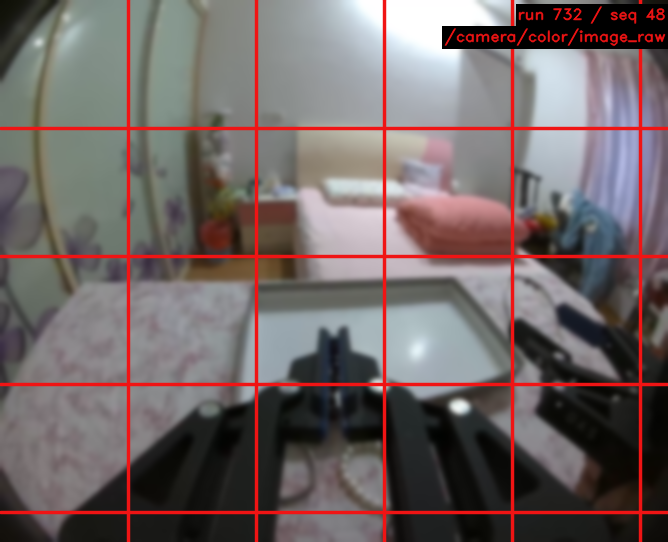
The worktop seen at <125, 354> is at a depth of 0.24 meters.
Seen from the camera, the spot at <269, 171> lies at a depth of 2.01 meters.
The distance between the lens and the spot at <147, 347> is 0.27 meters.
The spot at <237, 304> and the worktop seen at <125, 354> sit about 0.19 meters from each other.
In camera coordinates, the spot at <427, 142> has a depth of 2.05 meters.
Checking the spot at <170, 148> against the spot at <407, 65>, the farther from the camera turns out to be the spot at <407, 65>.
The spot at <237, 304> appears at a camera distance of 0.36 meters.
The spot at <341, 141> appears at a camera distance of 1.95 meters.
